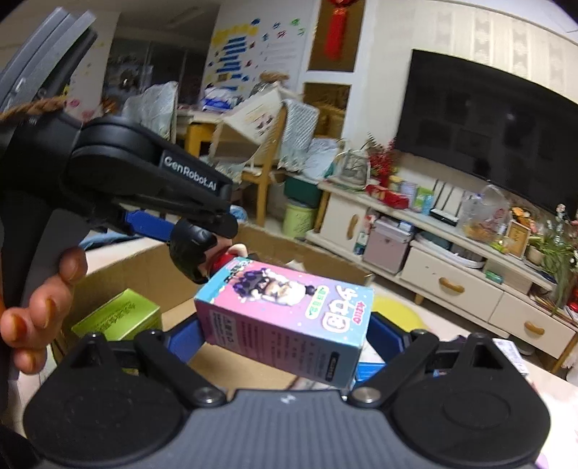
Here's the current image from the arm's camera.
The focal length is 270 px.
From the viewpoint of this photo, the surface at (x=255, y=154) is 1.4 metres away.
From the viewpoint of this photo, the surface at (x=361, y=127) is 1.4 metres away.
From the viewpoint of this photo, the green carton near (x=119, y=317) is 0.2 metres away.
